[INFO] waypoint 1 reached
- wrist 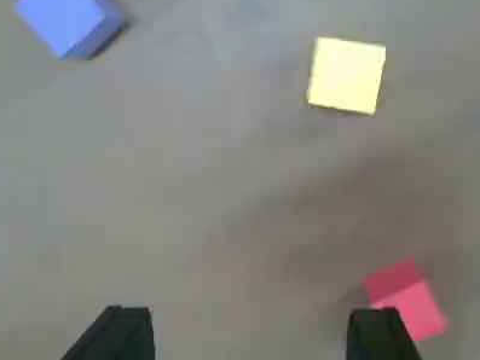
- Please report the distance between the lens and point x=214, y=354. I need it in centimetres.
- about 56.8 cm
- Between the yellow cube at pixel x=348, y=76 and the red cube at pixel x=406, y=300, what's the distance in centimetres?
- about 23.2 cm
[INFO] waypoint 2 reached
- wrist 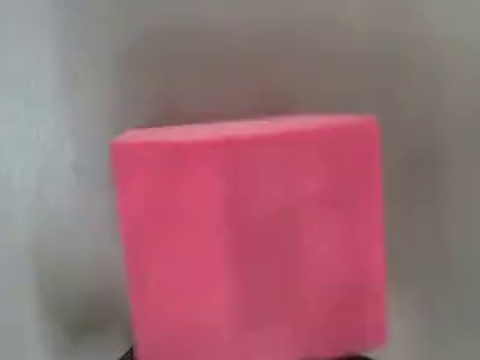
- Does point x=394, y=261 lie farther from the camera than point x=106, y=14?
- yes
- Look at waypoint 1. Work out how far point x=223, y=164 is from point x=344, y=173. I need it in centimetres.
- about 13.2 cm
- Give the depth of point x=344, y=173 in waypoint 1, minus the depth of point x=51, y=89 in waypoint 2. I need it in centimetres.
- 34.6 cm
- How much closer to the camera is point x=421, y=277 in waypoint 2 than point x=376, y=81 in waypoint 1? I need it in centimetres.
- 23.7 cm
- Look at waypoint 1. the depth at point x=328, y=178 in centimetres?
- about 50.0 cm
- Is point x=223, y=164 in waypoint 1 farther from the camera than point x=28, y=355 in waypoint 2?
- yes
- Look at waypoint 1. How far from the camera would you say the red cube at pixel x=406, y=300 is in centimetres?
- about 46.3 cm
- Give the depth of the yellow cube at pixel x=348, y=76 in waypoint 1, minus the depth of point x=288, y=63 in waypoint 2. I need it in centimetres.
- 25.7 cm
